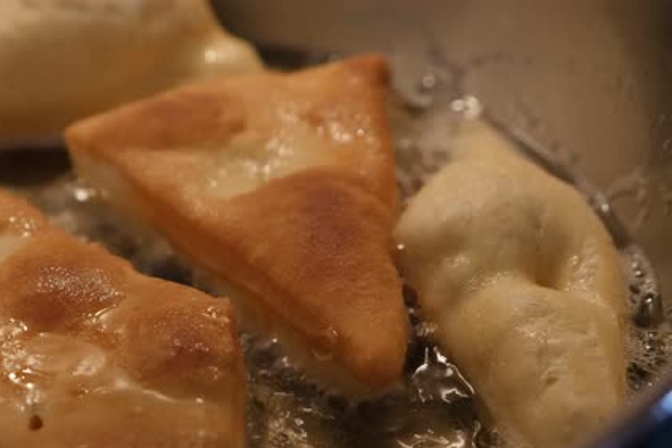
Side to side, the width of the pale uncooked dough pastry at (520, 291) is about 3.6 cm.
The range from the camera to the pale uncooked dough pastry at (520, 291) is 26.7 cm.
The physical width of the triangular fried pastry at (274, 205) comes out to 5.3 cm.
